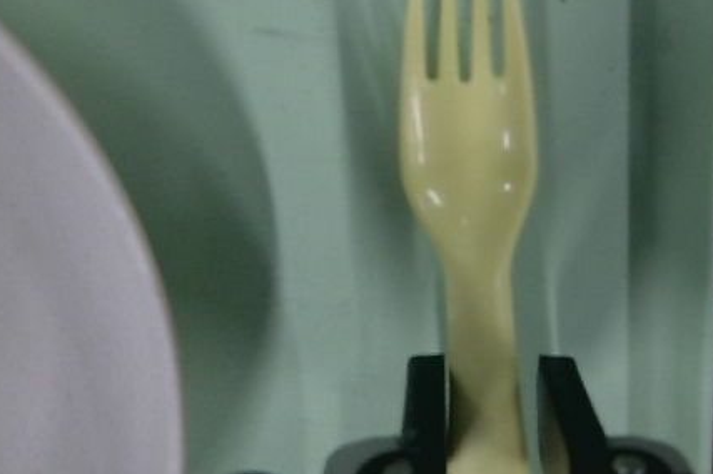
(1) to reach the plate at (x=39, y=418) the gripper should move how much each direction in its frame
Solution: Left 9.4 cm, down 0.3 cm, back 0.1 cm.
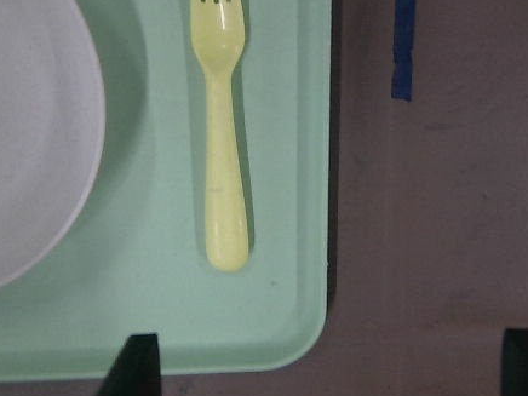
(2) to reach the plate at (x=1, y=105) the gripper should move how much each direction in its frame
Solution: Left 14.9 cm, up 6.4 cm, forward 11.4 cm.
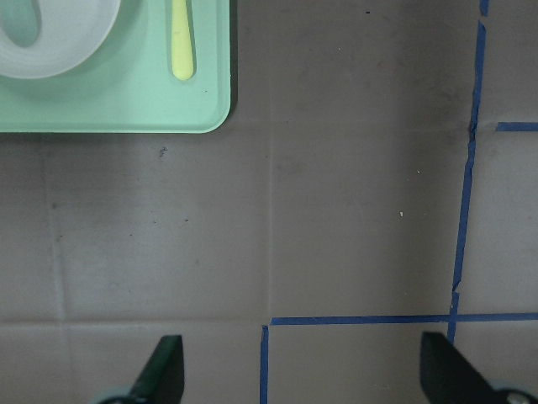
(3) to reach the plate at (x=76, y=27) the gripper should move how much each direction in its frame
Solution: Left 21.8 cm, up 21.5 cm, forward 26.8 cm.
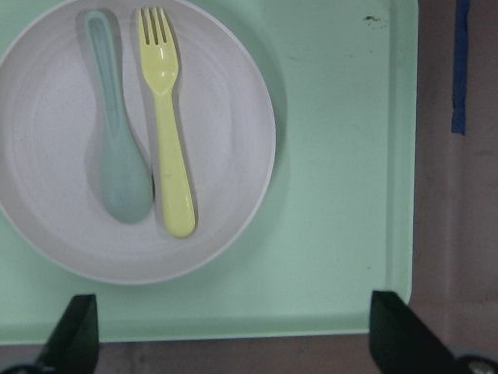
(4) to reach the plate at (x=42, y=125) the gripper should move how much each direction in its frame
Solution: Left 12.3 cm, up 5.4 cm, forward 16.2 cm.
